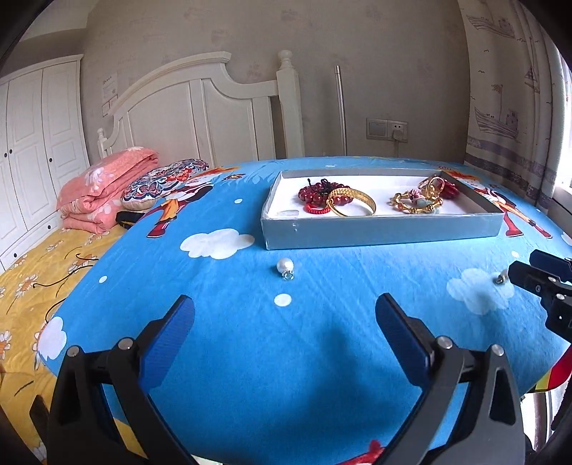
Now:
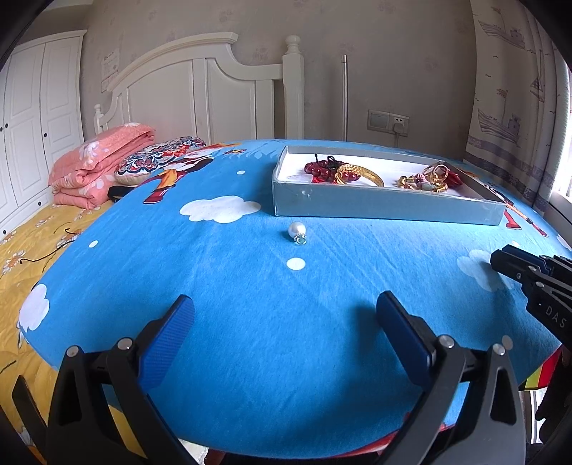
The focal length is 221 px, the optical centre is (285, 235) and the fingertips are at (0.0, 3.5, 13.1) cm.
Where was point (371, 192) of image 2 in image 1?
[358, 221]
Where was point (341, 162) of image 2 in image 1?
[334, 185]
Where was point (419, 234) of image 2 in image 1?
[409, 258]
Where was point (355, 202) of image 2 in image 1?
[342, 232]
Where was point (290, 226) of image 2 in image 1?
[278, 262]
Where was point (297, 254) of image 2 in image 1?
[284, 290]
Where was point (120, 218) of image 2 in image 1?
[126, 253]
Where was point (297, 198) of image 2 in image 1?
[285, 233]
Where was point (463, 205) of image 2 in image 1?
[457, 222]
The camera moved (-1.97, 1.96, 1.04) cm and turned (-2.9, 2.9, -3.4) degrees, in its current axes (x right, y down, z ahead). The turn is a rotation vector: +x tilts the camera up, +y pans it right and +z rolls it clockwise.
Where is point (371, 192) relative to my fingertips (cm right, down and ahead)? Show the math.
In image 1: (358, 221)
Lens distortion: too large to triangulate
Estimated depth ≈ 18.0 cm
Right of the camera ≈ 7.5 cm
Down from the camera ≈ -3.8 cm
Offset = (right, down, depth) − fingertips = (7.5, -3.8, 18.0) − (0.0, 3.5, 13.1) = (7.5, -7.3, 4.9) cm
Between the fingers? no
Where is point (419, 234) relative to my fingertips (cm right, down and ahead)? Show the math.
In image 1: (409, 258)
Lens distortion: too large to triangulate
Estimated depth ≈ 17.6 cm
Right of the camera ≈ 12.4 cm
Down from the camera ≈ -0.1 cm
Offset = (right, down, depth) − fingertips = (12.4, -0.1, 17.6) − (0.0, 3.5, 13.1) = (12.4, -3.6, 4.5) cm
Between the fingers? no
